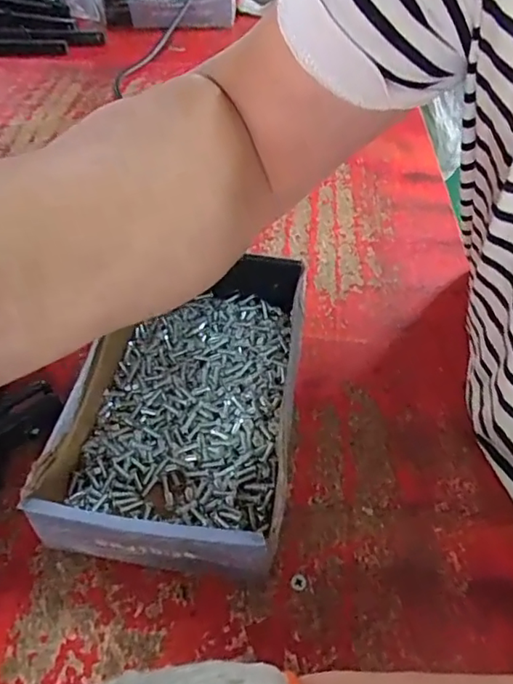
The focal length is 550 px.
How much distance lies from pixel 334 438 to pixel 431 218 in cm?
25.8

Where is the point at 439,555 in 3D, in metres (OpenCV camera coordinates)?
(0.097, 0.113, 0.298)

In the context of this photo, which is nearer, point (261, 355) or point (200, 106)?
point (200, 106)

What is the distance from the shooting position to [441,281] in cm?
44.6

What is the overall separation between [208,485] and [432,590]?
127mm

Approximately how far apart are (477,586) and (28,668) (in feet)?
0.731

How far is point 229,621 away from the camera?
0.909 ft

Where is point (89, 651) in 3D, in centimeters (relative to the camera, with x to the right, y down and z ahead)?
(-8.0, 14.7, 26.6)

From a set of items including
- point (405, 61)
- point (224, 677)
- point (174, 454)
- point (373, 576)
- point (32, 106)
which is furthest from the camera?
point (32, 106)

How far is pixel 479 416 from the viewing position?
334 mm

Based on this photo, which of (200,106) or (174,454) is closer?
(200,106)

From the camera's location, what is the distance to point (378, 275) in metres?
0.448

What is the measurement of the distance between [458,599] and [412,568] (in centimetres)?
2.5

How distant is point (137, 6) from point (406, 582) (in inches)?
34.08

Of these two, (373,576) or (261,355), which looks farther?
(261,355)

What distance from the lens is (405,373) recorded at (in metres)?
0.379

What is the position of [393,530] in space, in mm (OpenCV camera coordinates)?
(75, 103, 307)

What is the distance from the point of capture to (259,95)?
0.276m

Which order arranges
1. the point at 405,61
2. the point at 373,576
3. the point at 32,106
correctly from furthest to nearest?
1. the point at 32,106
2. the point at 373,576
3. the point at 405,61

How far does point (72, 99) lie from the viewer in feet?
2.118

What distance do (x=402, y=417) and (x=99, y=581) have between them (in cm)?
20.1

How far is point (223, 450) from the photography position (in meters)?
0.324

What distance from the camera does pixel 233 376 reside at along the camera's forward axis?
359mm
